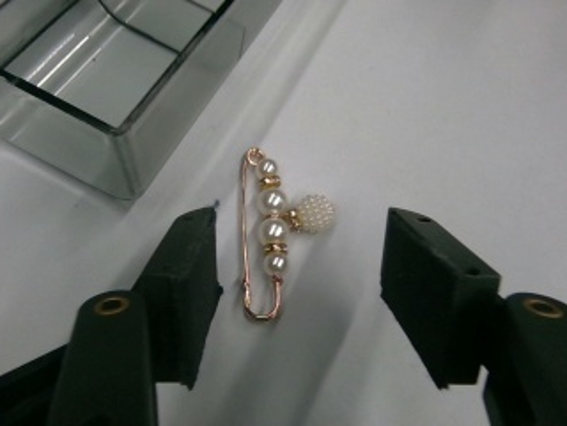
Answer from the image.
- Need depth of the beaded ball charm from the camera. It may not be in the frame, in which case answer 'null'.
- 0.119 m.
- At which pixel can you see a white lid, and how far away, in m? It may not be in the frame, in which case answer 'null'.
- null
